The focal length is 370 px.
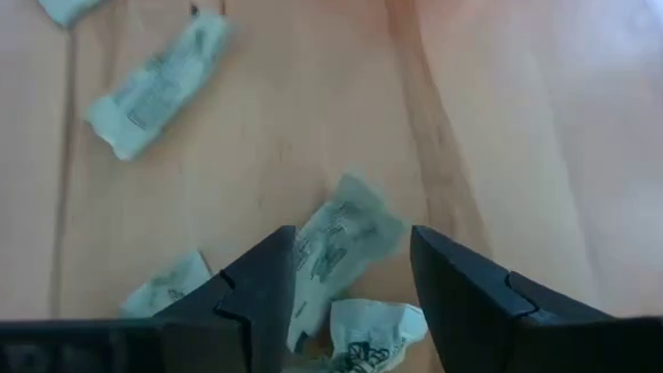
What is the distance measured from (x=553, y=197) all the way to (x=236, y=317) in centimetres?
11.9

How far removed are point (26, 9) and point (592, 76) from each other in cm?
21.6

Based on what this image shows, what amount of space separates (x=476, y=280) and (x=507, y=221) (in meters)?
0.07

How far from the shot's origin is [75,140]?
0.12 metres

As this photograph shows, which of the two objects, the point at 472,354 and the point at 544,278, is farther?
the point at 544,278

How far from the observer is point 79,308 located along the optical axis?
11.2cm

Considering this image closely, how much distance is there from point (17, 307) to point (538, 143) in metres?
0.18

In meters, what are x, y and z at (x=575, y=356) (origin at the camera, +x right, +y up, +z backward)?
(0.030, -0.021, -0.046)

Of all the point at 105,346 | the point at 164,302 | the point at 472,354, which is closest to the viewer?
the point at 105,346

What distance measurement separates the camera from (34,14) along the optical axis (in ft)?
0.44

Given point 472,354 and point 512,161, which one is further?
point 512,161

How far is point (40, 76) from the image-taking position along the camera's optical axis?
129mm

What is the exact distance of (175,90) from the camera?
0.405 feet

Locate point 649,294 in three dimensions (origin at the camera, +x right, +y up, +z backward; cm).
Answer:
(10.7, -3.6, -12.6)

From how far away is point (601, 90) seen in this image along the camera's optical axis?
14.4 cm

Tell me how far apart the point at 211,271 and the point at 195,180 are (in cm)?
3.1

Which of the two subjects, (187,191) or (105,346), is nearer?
(105,346)

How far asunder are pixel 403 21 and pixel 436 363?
12.3cm

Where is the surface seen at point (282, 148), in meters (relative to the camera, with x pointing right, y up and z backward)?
(-0.017, 0.013, -0.129)

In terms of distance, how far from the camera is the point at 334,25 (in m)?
0.14

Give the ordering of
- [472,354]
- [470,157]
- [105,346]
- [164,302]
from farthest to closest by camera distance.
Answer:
[470,157] → [164,302] → [472,354] → [105,346]

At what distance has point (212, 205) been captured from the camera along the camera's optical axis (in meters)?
0.12

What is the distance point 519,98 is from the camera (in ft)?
0.46
